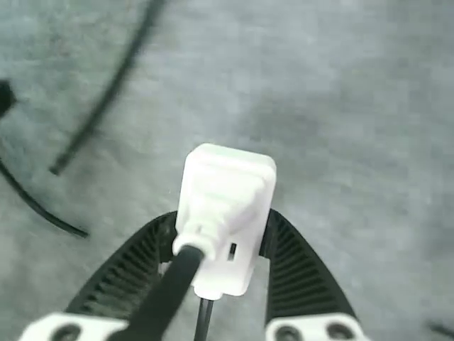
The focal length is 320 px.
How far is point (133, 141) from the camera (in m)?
0.17
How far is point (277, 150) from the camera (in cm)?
16.2
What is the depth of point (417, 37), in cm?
14.2
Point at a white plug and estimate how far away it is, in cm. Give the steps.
Pixel: (228, 186)
Opposite edges: (205, 297), (235, 149)
Apparent size = sqrt((235 - 205)**2 + (297 - 149)**2) = 151 px
True size ~ 5.7 cm
Distance from the camera = focal length * true size / apparent size = 320 * 5.7 / 151 = 12.1 cm
